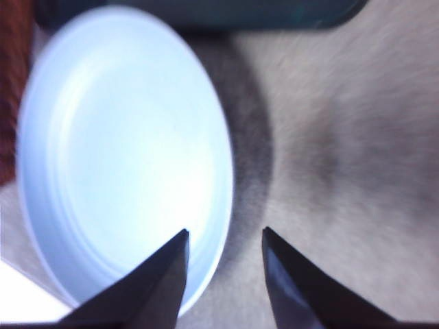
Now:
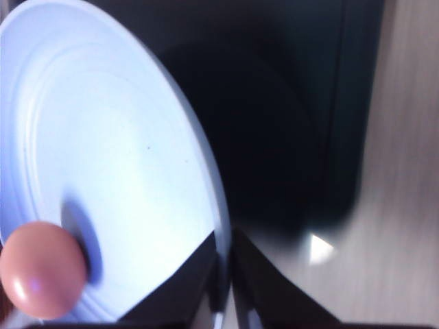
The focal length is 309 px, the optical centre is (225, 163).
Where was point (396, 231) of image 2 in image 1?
out of view
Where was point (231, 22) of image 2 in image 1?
out of view
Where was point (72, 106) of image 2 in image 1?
out of view
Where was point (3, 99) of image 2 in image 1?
out of view
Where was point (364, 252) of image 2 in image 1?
[392, 11]
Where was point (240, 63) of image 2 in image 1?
out of view
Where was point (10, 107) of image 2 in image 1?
out of view
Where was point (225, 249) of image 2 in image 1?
on the gripper
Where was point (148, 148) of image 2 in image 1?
out of view
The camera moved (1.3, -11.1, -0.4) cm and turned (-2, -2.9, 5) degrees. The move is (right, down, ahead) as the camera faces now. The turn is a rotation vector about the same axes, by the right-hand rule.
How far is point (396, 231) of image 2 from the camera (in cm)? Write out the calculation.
In image 1: out of view, so can't triangulate
Depth by eye ≈ 12.1 cm
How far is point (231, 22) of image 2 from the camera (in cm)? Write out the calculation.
In image 1: out of view, so can't triangulate
Depth by eye ≈ 14.1 cm
